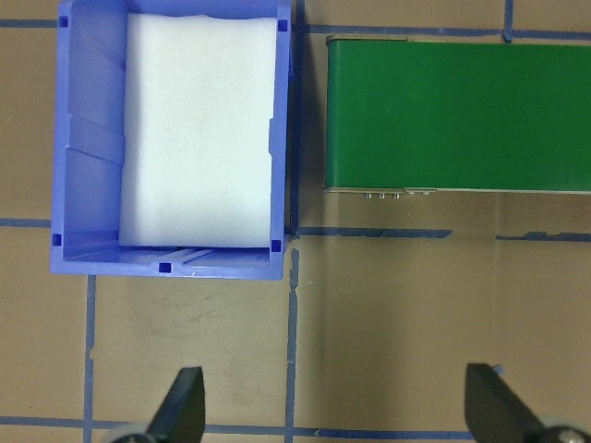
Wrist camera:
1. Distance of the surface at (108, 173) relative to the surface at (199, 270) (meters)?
0.171m.
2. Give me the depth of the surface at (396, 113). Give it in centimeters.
42.8cm.
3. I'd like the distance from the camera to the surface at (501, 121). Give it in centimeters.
42.7cm.
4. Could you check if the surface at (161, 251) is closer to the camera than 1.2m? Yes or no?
Yes.
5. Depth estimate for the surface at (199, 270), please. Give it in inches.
14.5in.
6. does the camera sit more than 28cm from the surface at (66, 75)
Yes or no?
Yes.
